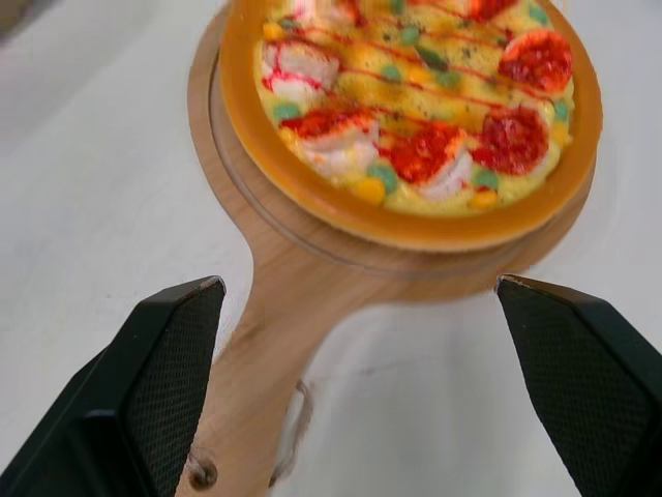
Q: How much distance separates the camera from the spot at pixel (597, 137)?
[1] 164mm
[2] 314mm
A: [1] 164mm
Q: For this image, determine the depth of the spot at pixel (42, 39).
[1] 188mm
[2] 103mm
A: [1] 188mm
Q: Of the spot at pixel (279, 273) and the spot at pixel (156, 301), which lies nearer to the camera?
[1] the spot at pixel (279, 273)
[2] the spot at pixel (156, 301)
A: [2] the spot at pixel (156, 301)
Q: Need the farther of the spot at pixel (131, 374) and the spot at pixel (194, 177) from the camera.
[1] the spot at pixel (194, 177)
[2] the spot at pixel (131, 374)
A: [1] the spot at pixel (194, 177)
Q: the depth at the spot at pixel (639, 357)?
[1] 63mm
[2] 43mm
A: [1] 63mm
Q: How long would a straight line from the spot at pixel (597, 137) to the spot at pixel (42, 39) be?
[1] 157mm
[2] 100mm
[3] 249mm
[4] 393mm
A: [3] 249mm
